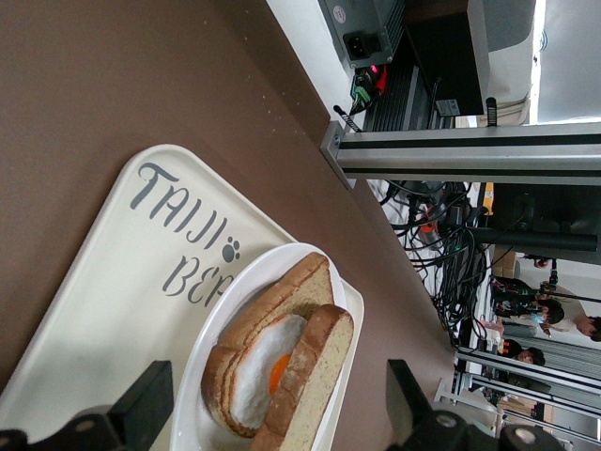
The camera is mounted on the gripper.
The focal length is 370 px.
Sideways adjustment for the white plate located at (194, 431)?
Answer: It's 7.0 centimeters left.
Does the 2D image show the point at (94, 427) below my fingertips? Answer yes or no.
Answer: Yes.
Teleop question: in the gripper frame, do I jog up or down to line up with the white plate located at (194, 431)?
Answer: You'd move down.
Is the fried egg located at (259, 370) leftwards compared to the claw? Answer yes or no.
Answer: yes
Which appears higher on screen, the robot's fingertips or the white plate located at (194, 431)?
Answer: In the image, the robot's fingertips appear higher than the white plate located at (194, 431).
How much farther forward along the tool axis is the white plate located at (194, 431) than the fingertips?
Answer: Roughly 9.4 centimeters.
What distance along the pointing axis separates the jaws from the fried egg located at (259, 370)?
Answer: I'd say 10.4 centimeters.
